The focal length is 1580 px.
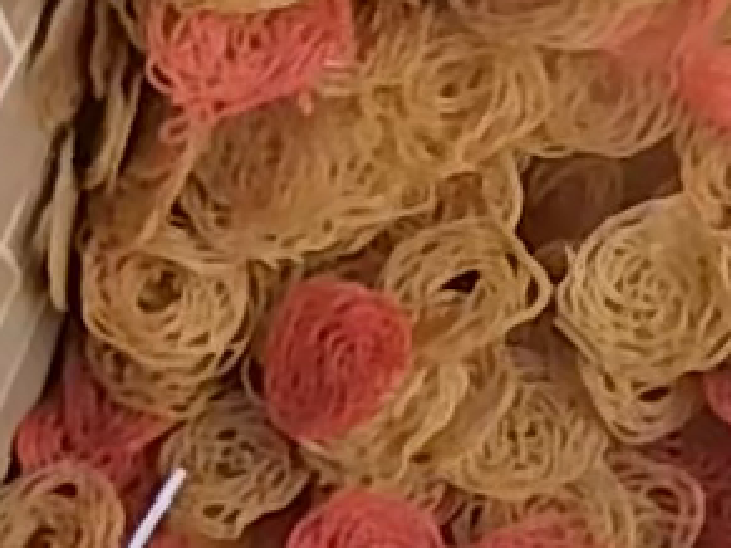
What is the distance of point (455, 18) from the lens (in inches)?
20.72

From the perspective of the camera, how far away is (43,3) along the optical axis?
21.57 inches

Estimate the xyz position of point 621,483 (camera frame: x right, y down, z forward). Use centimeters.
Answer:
(9.6, 7.9, 58.9)

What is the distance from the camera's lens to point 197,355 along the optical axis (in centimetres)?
58.6

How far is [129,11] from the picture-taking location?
1.780 feet

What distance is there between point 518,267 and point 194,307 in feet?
0.397

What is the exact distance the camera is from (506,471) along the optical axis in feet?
1.904

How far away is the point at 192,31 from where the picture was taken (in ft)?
1.687

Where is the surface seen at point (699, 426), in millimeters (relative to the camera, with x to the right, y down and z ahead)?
(130, 59, 608)

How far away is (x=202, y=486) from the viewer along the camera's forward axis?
60.0cm

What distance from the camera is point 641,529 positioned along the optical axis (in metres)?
0.583

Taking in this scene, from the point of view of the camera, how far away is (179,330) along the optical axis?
1.908ft

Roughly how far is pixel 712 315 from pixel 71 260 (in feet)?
0.768

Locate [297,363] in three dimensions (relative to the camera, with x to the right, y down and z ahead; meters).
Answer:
(-0.024, 0.032, 0.576)

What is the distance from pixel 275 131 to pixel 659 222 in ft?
0.465
